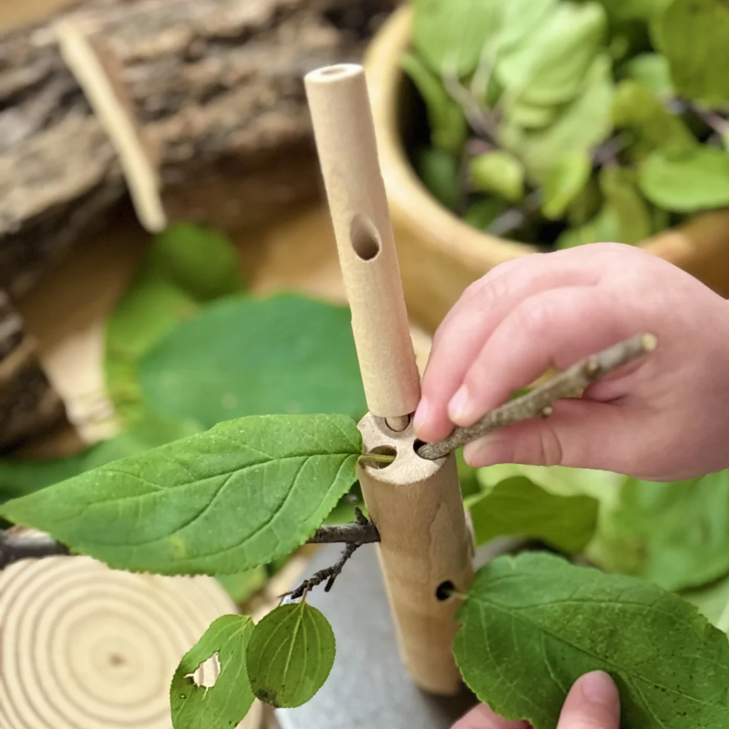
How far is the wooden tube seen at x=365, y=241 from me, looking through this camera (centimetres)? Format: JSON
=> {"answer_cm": 38.9}
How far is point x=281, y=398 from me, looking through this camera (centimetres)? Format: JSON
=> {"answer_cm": 64.6}
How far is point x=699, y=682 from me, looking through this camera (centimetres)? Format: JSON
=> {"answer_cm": 44.8}
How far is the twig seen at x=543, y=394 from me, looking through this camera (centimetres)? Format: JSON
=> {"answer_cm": 37.8}
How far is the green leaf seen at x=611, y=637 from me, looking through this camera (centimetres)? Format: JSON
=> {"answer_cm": 45.5}
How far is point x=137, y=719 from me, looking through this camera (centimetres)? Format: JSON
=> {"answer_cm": 53.4}
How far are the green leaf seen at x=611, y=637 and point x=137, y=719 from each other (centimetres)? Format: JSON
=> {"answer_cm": 17.9}
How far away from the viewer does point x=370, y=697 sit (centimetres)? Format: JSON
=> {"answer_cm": 56.0}
